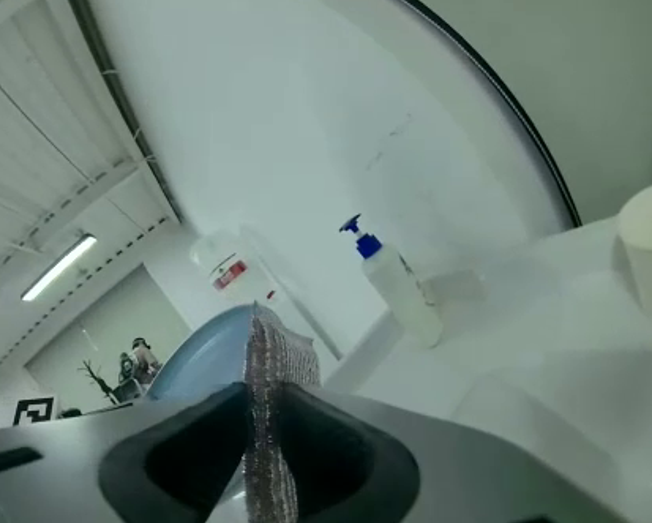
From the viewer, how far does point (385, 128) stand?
11.60 inches

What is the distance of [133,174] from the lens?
1922mm

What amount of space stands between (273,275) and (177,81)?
0.978m

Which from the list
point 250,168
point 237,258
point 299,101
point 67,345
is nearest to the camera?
point 299,101

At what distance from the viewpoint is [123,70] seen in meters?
0.828

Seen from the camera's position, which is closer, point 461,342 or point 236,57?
point 461,342

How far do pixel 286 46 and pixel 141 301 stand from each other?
171.06 inches

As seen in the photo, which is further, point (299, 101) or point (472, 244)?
point (299, 101)

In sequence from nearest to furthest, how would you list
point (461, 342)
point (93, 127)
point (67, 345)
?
1. point (461, 342)
2. point (93, 127)
3. point (67, 345)

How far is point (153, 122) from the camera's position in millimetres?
1103

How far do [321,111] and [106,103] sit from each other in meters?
1.921

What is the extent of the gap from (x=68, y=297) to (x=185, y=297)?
7.422ft

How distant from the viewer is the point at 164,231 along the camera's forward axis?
350.2 centimetres

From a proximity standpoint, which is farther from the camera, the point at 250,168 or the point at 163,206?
the point at 163,206

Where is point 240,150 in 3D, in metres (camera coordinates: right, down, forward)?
(-0.230, -0.317, 0.608)

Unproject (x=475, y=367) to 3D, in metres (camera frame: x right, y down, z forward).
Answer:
(0.169, 0.113, 0.241)

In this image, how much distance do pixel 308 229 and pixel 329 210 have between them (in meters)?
0.137

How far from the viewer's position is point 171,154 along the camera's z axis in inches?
51.44

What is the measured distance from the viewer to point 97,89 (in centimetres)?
91.2

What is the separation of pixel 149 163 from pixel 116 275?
2397 millimetres

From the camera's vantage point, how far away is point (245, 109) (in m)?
0.462

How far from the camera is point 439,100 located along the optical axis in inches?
8.94

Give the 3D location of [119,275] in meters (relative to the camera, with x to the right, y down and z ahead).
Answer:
(-3.475, 0.243, 3.081)
